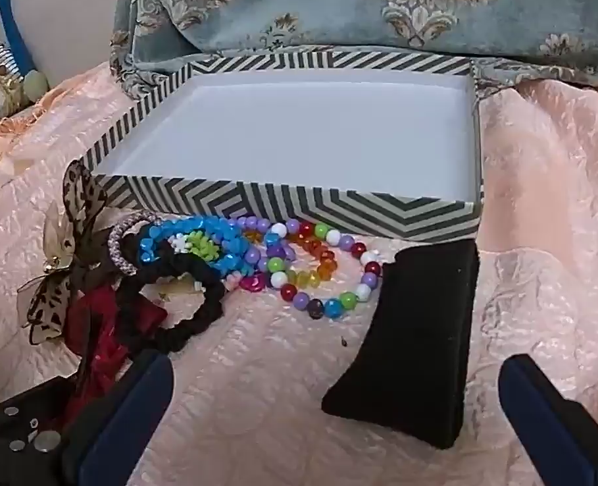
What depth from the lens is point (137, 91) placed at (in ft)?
1.624

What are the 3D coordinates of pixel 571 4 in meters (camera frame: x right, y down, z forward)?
(0.288, -0.260, 0.305)

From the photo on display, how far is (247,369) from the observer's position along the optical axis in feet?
0.637

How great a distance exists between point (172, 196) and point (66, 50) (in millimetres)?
688

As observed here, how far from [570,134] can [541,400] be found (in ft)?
1.027

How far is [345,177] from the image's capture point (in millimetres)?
296

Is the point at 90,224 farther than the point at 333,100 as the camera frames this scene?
No

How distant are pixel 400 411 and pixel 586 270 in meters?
0.154

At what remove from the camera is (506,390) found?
96mm

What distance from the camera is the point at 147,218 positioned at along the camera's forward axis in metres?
0.269

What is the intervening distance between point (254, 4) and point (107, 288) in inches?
16.58

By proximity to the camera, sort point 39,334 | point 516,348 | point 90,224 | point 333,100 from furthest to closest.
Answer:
1. point 333,100
2. point 90,224
3. point 39,334
4. point 516,348

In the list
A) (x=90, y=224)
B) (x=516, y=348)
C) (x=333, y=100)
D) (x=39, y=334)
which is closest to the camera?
(x=516, y=348)

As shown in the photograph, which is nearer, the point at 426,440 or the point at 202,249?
the point at 426,440

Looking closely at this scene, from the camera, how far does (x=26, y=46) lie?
0.705 meters

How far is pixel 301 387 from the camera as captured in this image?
18.1 cm

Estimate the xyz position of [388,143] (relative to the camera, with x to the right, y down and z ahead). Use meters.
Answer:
(0.073, -0.081, 0.319)

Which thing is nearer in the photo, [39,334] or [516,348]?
[516,348]

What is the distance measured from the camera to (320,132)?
345 millimetres

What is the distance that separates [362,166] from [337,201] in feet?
0.264

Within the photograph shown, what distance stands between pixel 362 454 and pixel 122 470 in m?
0.110

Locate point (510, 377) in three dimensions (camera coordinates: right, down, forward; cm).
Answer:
(5.7, 3.7, 9.4)

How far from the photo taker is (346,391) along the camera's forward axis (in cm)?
15.8
